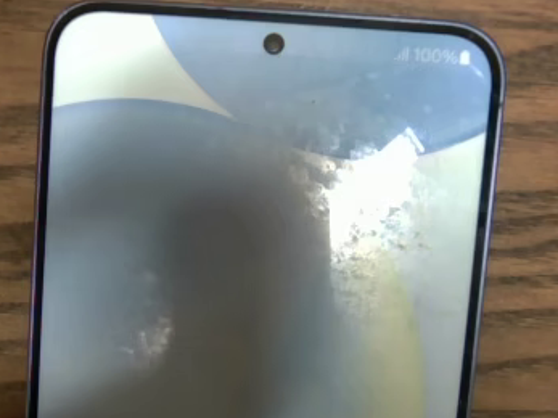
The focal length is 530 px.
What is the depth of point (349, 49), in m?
0.086
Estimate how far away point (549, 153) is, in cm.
9.3
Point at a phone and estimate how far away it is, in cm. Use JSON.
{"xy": [267, 156], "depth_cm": 8.7}
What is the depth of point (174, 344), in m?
0.090
